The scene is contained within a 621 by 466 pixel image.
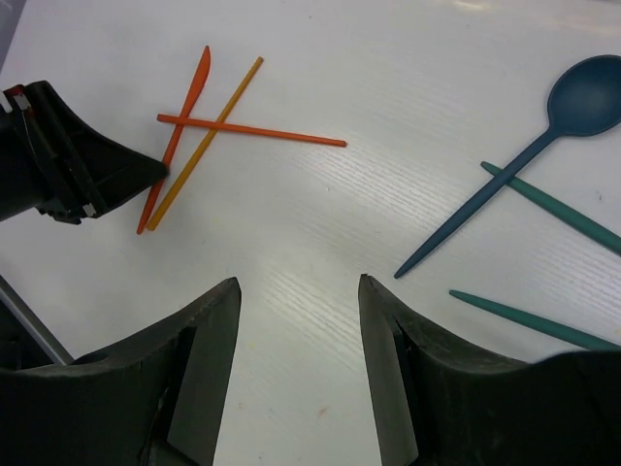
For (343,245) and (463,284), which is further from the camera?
(343,245)

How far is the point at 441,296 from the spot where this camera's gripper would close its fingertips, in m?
0.135

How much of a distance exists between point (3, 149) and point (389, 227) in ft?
0.854

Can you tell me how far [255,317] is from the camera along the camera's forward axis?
30.8cm

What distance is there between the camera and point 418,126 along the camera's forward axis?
0.867 ft

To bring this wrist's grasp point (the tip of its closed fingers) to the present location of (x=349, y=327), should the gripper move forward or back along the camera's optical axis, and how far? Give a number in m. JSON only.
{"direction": "forward", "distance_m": 0.124}

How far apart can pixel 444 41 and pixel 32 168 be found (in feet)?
0.971

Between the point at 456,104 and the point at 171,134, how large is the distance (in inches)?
10.11

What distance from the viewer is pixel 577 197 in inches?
8.67

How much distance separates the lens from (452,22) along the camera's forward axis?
10.24 inches

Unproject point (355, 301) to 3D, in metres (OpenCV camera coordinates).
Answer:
(0.031, 0.047, 0.273)

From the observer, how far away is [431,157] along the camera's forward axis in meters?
0.259

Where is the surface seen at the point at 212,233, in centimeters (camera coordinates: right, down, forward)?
(-8.8, -0.2, 33.5)

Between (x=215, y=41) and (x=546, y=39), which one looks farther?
(x=215, y=41)

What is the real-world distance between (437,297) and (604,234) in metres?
0.099

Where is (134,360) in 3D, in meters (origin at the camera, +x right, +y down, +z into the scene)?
(-0.033, 0.023, 0.071)

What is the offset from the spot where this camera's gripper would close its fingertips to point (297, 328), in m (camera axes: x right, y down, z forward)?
(-0.006, 0.051, 0.142)

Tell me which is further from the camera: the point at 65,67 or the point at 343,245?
the point at 65,67

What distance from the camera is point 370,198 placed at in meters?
0.275

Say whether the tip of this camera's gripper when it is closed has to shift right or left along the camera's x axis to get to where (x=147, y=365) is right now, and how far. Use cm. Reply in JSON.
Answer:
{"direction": "left", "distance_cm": 2.5}

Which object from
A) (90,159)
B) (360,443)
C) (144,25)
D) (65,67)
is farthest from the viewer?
(65,67)

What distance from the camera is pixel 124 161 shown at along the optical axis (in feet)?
1.038

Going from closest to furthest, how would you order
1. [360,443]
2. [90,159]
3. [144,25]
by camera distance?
[360,443] → [90,159] → [144,25]

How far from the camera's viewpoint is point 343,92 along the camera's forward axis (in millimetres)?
291

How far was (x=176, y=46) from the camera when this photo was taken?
0.374 meters

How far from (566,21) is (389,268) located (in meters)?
0.186

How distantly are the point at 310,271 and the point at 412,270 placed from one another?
0.252 feet
